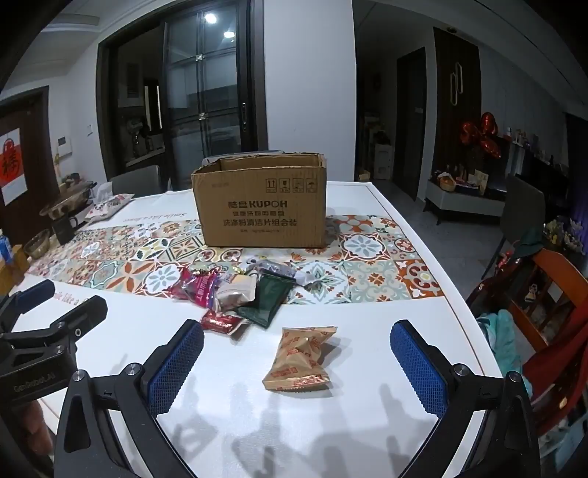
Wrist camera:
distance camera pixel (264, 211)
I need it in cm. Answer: 37.8 centimeters
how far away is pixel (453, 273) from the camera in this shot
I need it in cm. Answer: 141.8 centimeters
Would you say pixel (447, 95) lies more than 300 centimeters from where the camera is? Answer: no
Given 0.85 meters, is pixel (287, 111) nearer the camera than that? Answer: no
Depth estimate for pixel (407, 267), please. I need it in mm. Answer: 360 millimeters
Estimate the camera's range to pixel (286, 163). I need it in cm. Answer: 46.4 centimeters
